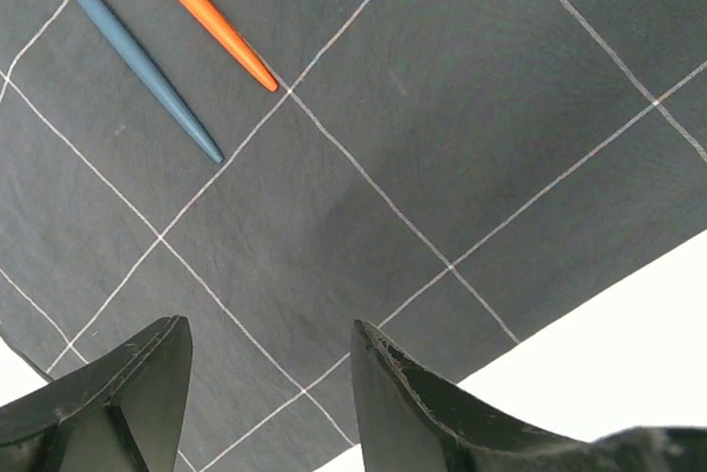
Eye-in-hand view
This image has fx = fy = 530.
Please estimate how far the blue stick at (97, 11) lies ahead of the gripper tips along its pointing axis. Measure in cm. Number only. 14
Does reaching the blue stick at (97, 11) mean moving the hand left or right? left
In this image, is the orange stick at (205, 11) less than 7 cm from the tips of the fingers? No.
